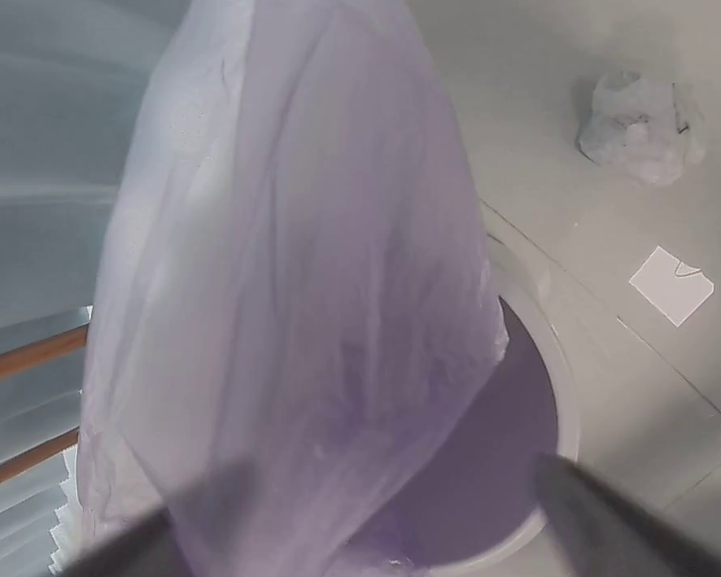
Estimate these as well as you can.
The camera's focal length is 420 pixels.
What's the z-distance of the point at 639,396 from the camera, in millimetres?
~362 millimetres.
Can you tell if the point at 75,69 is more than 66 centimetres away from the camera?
No.
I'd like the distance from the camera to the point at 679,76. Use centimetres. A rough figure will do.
~29 centimetres.
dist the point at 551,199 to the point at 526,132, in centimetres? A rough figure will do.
~7 centimetres.
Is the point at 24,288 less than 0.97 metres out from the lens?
Yes.
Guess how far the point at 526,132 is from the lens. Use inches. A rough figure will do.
~14 inches.
